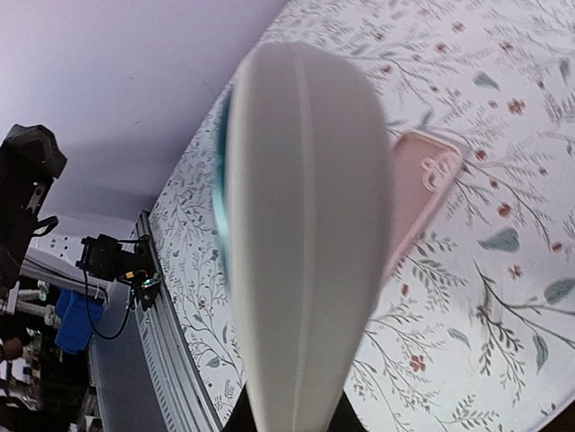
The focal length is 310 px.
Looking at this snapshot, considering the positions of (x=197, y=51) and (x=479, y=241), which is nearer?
(x=479, y=241)

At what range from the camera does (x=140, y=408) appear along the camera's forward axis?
0.46 metres

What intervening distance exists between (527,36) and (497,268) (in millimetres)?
244

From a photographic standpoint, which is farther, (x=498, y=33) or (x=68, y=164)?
(x=68, y=164)

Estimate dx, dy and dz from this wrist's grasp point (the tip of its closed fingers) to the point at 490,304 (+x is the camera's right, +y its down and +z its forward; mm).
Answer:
(146, 14, 92)

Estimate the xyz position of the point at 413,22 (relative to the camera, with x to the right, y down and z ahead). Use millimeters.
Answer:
(166, -254, 330)

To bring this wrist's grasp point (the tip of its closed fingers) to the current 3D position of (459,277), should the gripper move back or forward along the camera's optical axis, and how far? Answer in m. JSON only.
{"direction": "forward", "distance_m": 0.116}

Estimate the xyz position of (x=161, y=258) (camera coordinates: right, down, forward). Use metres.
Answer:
(-0.261, 0.091, 0.585)

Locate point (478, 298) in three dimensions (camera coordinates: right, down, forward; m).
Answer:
(0.141, 0.063, 0.193)

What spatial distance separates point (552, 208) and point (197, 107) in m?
0.75

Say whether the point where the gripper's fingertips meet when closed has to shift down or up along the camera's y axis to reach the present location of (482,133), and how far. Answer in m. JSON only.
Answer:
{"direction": "up", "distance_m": 0.124}

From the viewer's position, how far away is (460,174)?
236 millimetres

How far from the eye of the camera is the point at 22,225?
197mm

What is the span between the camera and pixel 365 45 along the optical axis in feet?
1.25

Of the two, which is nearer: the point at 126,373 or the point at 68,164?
the point at 126,373

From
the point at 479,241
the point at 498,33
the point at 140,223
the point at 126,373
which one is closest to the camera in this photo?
the point at 479,241

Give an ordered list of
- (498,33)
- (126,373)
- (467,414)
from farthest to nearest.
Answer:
(126,373) > (498,33) > (467,414)

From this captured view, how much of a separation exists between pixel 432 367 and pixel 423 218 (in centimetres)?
12.4

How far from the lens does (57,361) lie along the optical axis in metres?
2.67

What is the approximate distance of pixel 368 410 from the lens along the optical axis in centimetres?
6.2

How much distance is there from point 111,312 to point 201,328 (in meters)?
0.49

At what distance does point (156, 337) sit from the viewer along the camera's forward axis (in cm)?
49.1

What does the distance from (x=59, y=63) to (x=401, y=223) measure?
29.66 inches

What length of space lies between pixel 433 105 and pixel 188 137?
633mm

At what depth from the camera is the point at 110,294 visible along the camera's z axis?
0.78 m

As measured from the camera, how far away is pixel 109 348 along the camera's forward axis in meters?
0.67

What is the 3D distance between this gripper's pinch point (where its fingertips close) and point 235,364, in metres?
0.28
